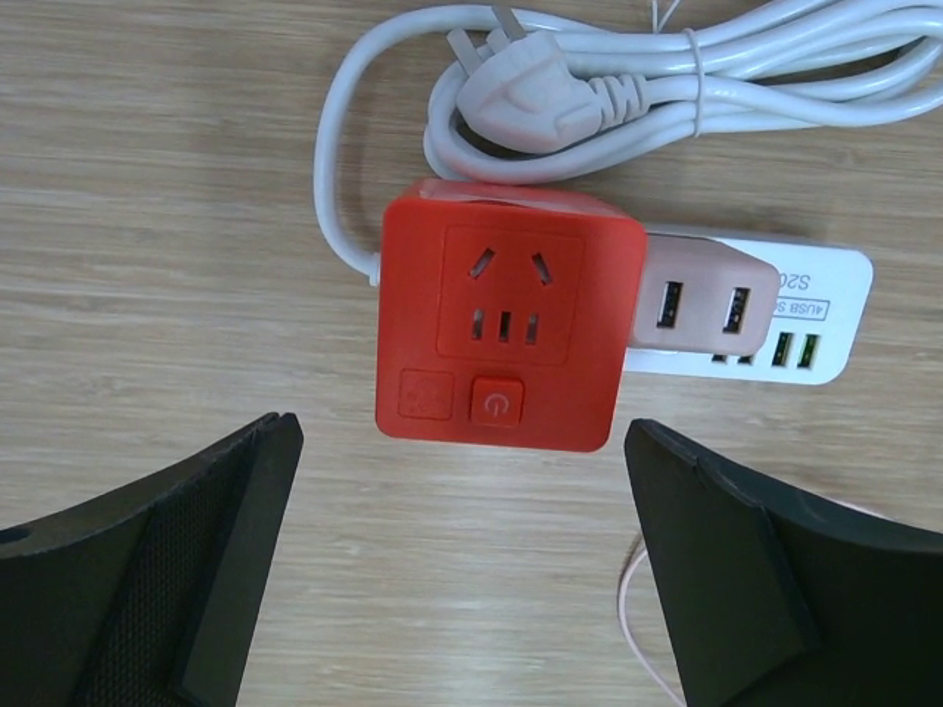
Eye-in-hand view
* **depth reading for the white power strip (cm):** 19.1
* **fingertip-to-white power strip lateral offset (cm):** right by 12.1
